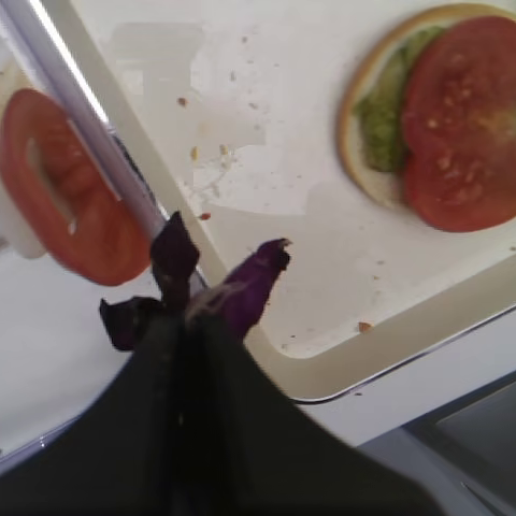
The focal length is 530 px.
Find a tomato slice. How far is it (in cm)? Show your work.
Position in the image: (85, 228)
Edge pixels: (6, 108), (122, 282)
Span in pixels = √((122 − 6)² + (282 − 108)²) = 209 px
Physical span ≈ 8.4 cm
Distance from the camera = focal length × physical span ÷ span in pixels = 530 × 8.4 ÷ 209 = 21.3 cm
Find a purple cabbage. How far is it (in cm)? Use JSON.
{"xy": [239, 300], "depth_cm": 12.6}
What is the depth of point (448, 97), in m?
0.210
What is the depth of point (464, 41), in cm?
20.5
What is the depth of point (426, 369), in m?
0.287
